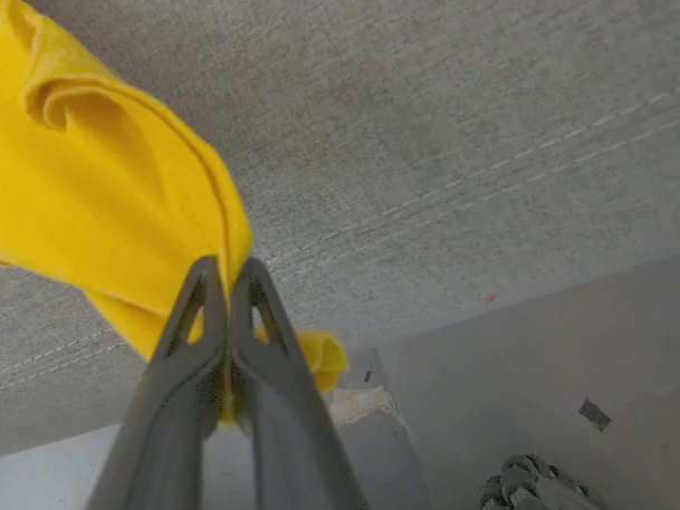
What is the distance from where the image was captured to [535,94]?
142mm

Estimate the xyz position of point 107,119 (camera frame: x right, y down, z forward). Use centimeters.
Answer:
(-5.3, -3.1, 11.7)

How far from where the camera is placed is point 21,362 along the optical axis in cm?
19.8

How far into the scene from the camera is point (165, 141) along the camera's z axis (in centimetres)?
10.9

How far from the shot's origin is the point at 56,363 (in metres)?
0.194

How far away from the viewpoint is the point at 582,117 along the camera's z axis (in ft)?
0.461

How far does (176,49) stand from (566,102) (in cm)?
10.7

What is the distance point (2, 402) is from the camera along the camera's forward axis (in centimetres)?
21.0

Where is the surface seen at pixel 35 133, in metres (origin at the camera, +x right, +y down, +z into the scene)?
(-0.077, -0.031, 0.127)

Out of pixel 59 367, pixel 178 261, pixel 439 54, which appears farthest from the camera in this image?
pixel 59 367

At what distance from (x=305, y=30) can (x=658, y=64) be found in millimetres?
84

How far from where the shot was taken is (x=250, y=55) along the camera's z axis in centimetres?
15.3

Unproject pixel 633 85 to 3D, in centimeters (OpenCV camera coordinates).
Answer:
(6.7, -3.9, 13.7)

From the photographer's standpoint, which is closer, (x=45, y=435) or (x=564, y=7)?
(x=564, y=7)

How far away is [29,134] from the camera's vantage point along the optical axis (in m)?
0.128

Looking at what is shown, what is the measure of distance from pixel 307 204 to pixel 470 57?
5.7 centimetres

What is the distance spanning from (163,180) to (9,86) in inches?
2.55

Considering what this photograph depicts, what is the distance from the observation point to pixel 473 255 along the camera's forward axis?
0.154m

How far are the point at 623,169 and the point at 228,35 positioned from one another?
0.353 ft

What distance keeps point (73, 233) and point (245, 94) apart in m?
0.065

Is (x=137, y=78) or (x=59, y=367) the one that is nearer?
(x=137, y=78)

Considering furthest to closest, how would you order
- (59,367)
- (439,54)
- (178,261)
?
(59,367)
(439,54)
(178,261)
